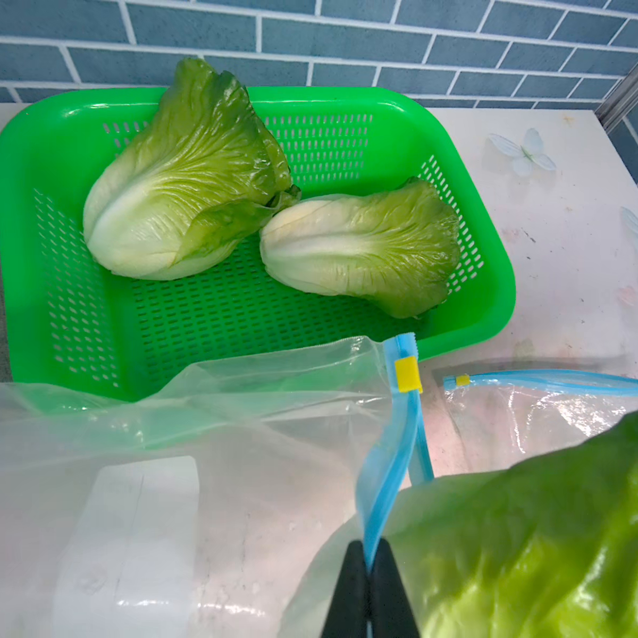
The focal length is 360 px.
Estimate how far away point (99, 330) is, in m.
0.280
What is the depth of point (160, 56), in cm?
37.3
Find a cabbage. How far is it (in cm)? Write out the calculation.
Pixel: (196, 182)
Edges: (90, 249), (257, 116)
Size in pixels = √((257 − 90)² + (249 − 116)²) = 213 px
Actual size ≈ 16.3 cm
Depth = focal length × actual size / size in pixels = 360 × 16.3 / 213 = 27.5 cm
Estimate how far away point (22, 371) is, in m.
0.208
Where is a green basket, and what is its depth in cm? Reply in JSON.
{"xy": [105, 333], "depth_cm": 28.6}
